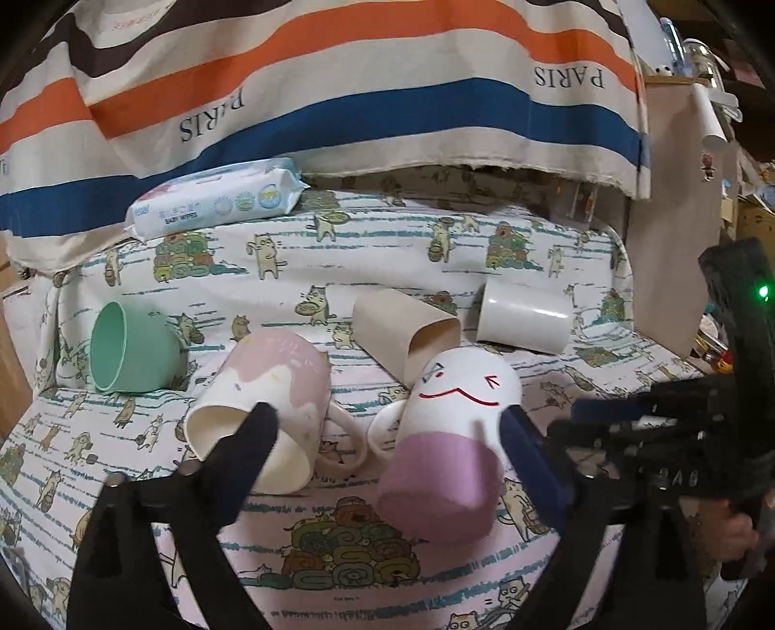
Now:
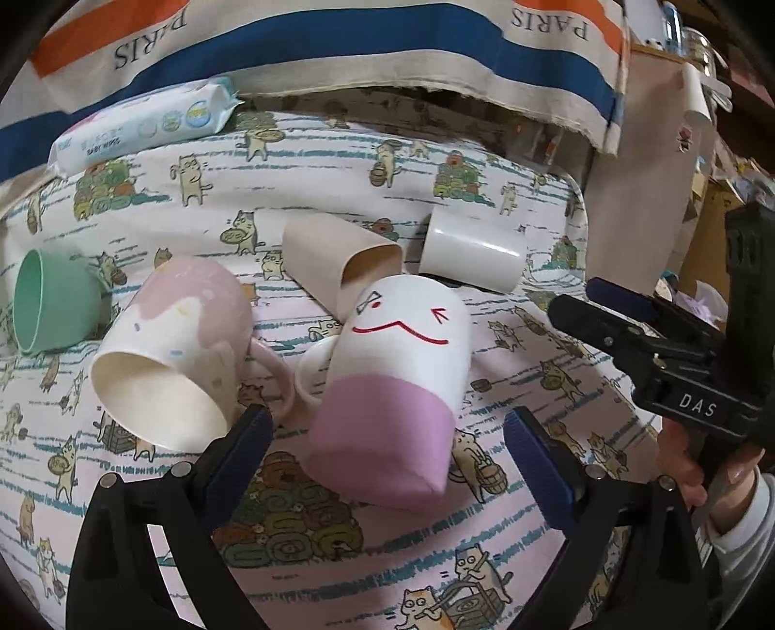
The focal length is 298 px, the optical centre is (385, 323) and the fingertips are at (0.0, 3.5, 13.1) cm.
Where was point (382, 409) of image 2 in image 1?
[443, 461]
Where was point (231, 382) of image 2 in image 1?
[316, 437]
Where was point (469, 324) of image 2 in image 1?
[517, 387]
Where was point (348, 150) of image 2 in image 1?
[407, 230]
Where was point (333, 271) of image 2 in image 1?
[400, 343]
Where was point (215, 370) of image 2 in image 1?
[305, 427]
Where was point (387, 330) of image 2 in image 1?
[448, 396]
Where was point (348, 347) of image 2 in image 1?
[416, 410]
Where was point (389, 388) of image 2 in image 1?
[449, 443]
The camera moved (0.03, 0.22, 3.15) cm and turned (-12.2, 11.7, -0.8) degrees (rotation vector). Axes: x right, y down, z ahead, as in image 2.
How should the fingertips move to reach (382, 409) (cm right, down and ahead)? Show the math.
Match in image 1: (443, 461)
Lens distortion: too large to triangulate
Depth by eye ~ 11.0 cm
Right of the camera = (x - centre x) * depth / focal length = (382 - 385) * 11.0 / 298 = -0.1 cm
Down from the camera = (y - centre y) * depth / focal length = (409 - 323) * 11.0 / 298 = 3.2 cm
Offset = (right, down, depth) - fingertips = (-0.1, 3.2, 11.0) - (0.0, 3.5, 13.1) = (-0.1, -0.3, -2.1) cm
Between the fingers? yes
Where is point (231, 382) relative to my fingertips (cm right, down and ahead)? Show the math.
Match in image 1: (316, 437)
Lens distortion: too large to triangulate
Depth by eye ~ 12.6 cm
Right of the camera ~ -7.3 cm
Down from the camera ~ 2.8 cm
Offset = (right, down, depth) - fingertips = (-7.3, 2.8, 12.6) - (0.0, 3.5, 13.1) = (-7.3, -0.7, -0.5) cm
Between the fingers? no
